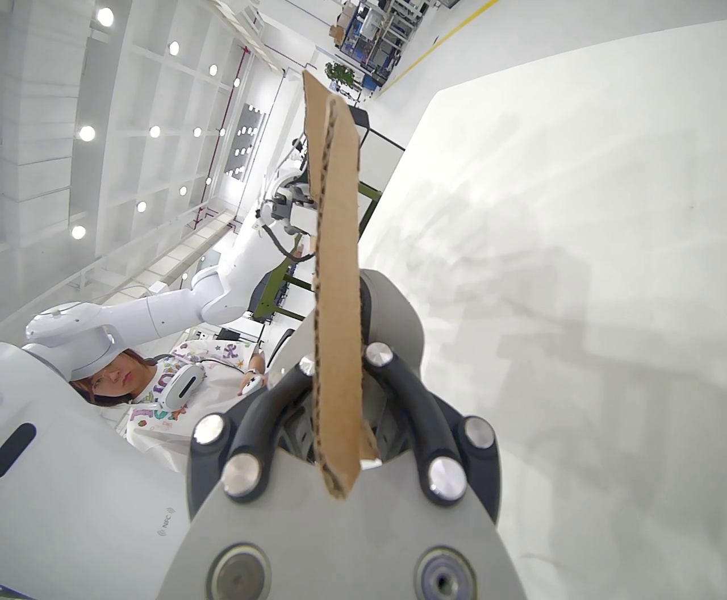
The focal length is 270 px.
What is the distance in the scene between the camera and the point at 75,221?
395.4 cm

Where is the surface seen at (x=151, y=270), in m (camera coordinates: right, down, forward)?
(-4.330, -0.355, 5.539)

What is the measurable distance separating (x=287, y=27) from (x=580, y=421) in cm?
600.5

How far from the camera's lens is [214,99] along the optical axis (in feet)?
17.501

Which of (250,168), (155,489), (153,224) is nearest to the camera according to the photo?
(155,489)

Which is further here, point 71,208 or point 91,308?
point 71,208

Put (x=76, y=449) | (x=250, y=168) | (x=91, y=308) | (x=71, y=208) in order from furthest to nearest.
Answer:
(x=250, y=168) → (x=71, y=208) → (x=91, y=308) → (x=76, y=449)

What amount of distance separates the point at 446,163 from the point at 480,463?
412 mm

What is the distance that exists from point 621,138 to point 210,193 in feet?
24.949

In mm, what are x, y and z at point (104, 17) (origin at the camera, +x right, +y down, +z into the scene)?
(-3169, -3380, 2883)

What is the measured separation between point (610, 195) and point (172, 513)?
637 mm

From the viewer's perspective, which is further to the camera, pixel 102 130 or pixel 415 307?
pixel 102 130

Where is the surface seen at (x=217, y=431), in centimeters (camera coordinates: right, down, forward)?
(-3.5, 3.6, 6.5)

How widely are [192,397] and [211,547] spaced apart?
99.2cm

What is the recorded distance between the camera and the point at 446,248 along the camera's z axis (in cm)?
32.4

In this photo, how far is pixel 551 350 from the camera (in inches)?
6.50

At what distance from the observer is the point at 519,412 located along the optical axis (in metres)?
0.170

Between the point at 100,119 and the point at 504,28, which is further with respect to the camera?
the point at 100,119

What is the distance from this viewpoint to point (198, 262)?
6.065 m

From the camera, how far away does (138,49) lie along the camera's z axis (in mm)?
3482

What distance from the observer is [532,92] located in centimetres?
26.3

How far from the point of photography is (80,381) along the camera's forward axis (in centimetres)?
69.3

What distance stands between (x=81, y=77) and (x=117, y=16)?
94.0 cm
